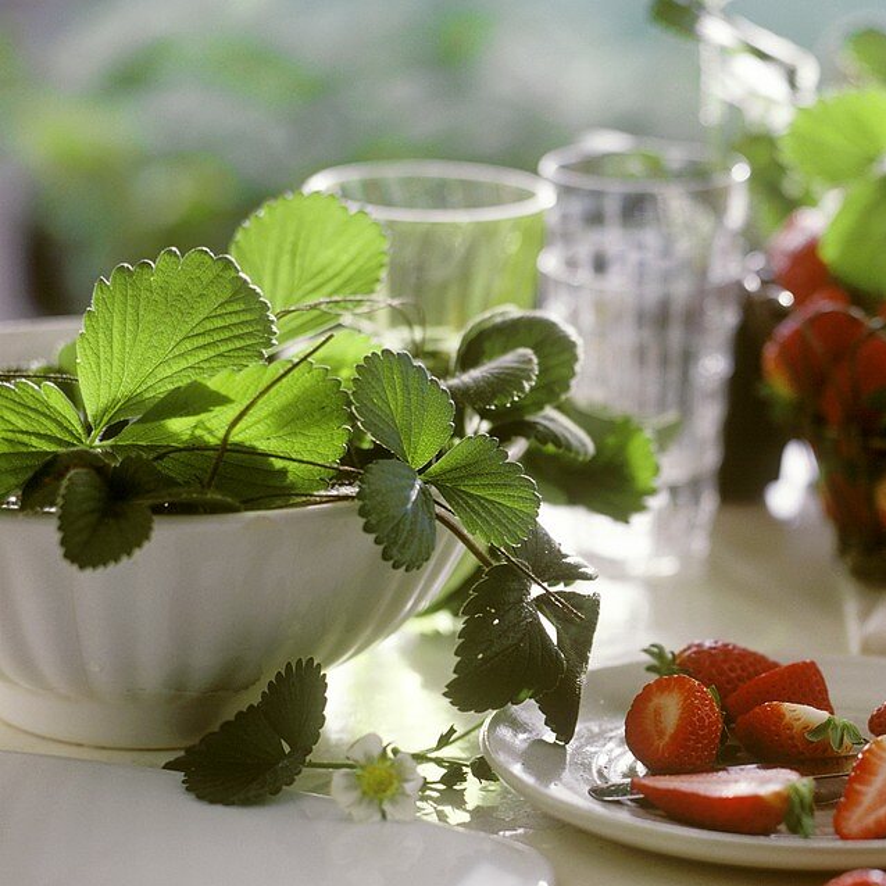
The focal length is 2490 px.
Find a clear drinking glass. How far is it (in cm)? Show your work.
Location: (650, 320)
Edge pixels: (640, 139), (661, 571)
Apparent size = √((661 - 640)² + (571 - 139)²) = 433 px
Actual size ≈ 15.6 cm
Depth = focal length × actual size / apparent size = 2490 × 15.6 / 433 = 89.7 cm
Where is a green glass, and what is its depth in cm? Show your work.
Location: (446, 243)
Edge pixels: (308, 179), (535, 283)
Apparent size = √((535 - 308)² + (283 - 179)²) = 250 px
Actual size ≈ 8.4 cm
Depth = focal length × actual size / apparent size = 2490 × 8.4 / 250 = 83.7 cm
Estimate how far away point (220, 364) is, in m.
0.642
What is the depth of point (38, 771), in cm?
66.8
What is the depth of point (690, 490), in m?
0.917
